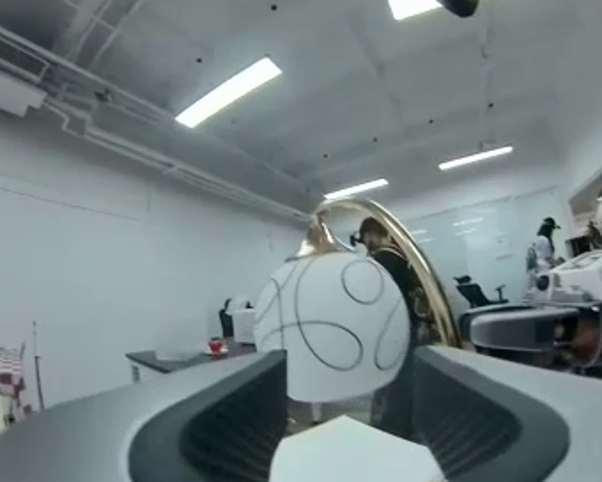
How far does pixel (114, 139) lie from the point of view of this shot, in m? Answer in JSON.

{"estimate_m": 2.494}

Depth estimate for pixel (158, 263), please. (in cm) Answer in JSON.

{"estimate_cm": 335.4}

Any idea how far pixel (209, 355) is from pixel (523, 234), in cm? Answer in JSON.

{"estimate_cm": 522.0}

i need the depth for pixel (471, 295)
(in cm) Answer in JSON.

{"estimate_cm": 365.6}

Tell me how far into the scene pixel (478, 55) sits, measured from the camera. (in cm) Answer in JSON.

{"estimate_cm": 244.1}

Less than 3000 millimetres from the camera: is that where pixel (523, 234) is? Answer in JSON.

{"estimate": false}

